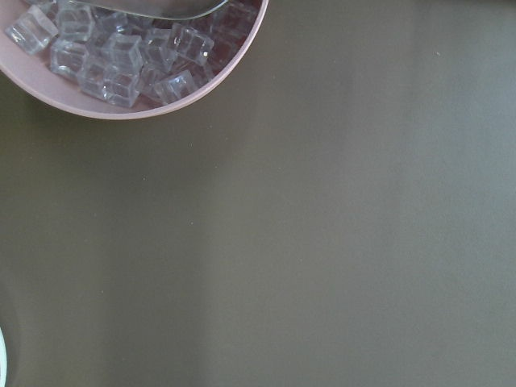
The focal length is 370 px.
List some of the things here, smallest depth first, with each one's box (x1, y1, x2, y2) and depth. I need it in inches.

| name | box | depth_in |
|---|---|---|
| pink bowl | [0, 0, 268, 119] | 10.5 |
| clear plastic ice cube | [92, 7, 130, 33] | 10.9 |
| clear plastic ice cube | [214, 1, 258, 38] | 10.9 |
| clear plastic ice cube | [5, 6, 58, 55] | 10.9 |
| clear plastic ice cube | [102, 33, 144, 74] | 11.0 |
| clear plastic ice cube | [56, 2, 95, 42] | 11.0 |
| clear plastic ice cube | [127, 14, 154, 38] | 11.0 |
| clear plastic ice cube | [140, 28, 177, 72] | 11.0 |
| clear plastic ice cube | [169, 23, 214, 65] | 11.0 |
| clear plastic ice cube | [85, 28, 110, 56] | 11.0 |
| clear plastic ice cube | [154, 70, 198, 105] | 11.1 |
| clear plastic ice cube | [136, 64, 167, 102] | 11.1 |
| clear plastic ice cube | [50, 39, 89, 81] | 11.1 |
| clear plastic ice cube | [207, 37, 240, 73] | 11.1 |
| clear plastic ice cube | [189, 63, 215, 88] | 11.2 |
| clear plastic ice cube | [105, 66, 139, 107] | 11.2 |
| clear plastic ice cube | [77, 56, 109, 100] | 11.2 |

